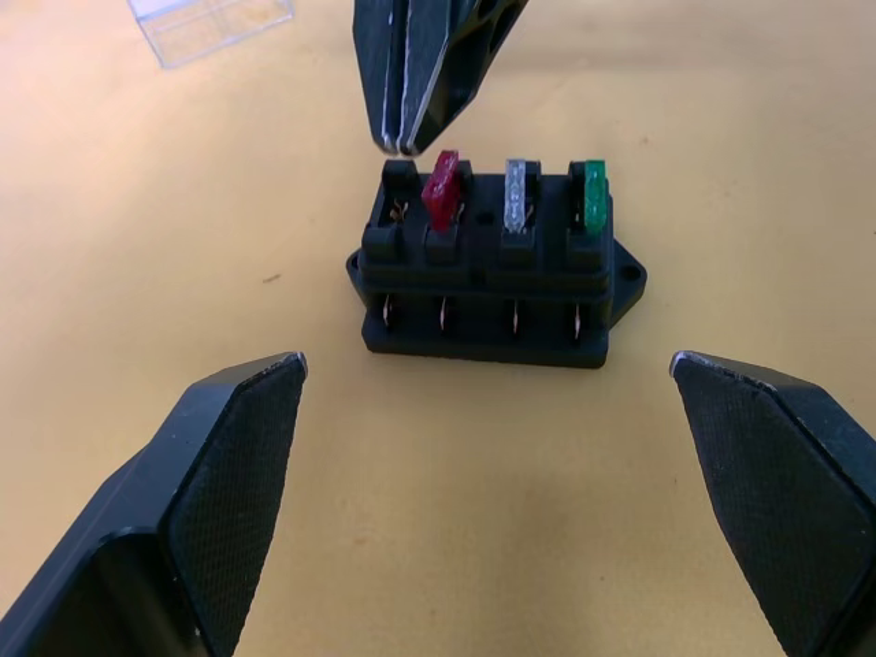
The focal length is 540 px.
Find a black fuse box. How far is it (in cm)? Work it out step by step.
Location: (475, 290)
Opposite edges: (495, 360), (496, 173)
Size in the image = √((496 - 495)² + (360 - 173)²) = 187 px
True size ≈ 4.8 cm
Distance = focal length · true size / size in the image = 540 · 4.8 / 187 = 13.9 cm
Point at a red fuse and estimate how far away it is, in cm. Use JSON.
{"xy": [442, 192], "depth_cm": 12.8}
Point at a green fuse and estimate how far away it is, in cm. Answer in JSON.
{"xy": [594, 170], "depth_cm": 12.7}
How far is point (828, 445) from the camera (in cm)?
6.5
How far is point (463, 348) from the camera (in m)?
0.14
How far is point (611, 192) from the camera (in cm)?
16.8
